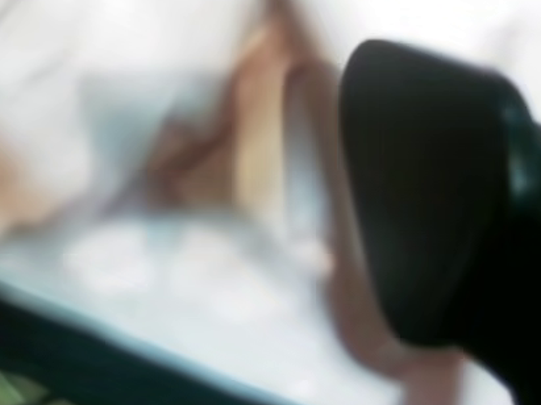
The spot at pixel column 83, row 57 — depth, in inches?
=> 6.8in.
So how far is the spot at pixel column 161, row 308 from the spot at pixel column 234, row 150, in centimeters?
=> 5.1cm.
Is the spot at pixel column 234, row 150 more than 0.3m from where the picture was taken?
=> No.
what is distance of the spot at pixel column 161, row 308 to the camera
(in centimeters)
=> 20.2cm.
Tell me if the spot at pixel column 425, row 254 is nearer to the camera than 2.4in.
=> No.
